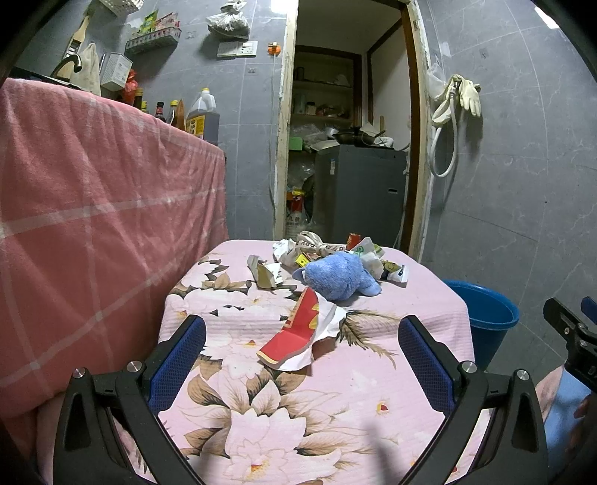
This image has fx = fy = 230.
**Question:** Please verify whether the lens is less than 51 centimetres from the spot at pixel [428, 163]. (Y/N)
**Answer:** N

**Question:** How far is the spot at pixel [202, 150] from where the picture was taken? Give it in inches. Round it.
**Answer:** 20 inches

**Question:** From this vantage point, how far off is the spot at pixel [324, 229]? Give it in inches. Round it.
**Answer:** 62 inches

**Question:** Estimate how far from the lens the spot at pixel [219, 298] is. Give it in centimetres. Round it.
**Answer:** 28 centimetres

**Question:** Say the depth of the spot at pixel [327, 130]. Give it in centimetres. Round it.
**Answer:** 198 centimetres

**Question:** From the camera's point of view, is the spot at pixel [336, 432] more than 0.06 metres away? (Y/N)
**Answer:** Y

